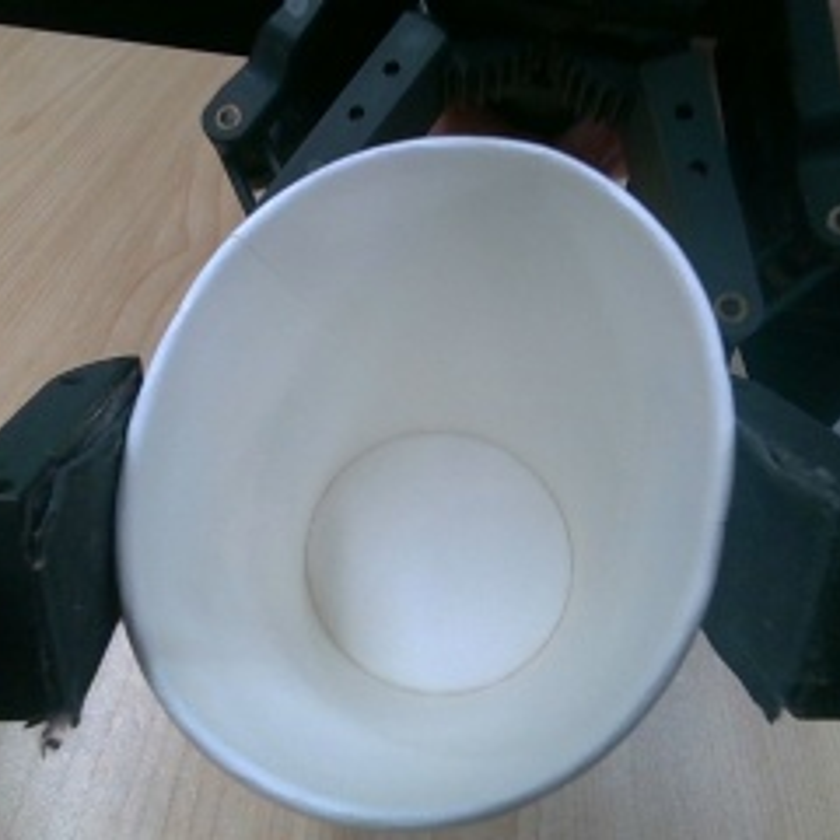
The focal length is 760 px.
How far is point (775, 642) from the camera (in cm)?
7.4
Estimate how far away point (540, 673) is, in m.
0.094
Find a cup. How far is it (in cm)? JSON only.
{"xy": [428, 453], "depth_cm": 11.2}
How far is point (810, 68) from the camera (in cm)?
11.5
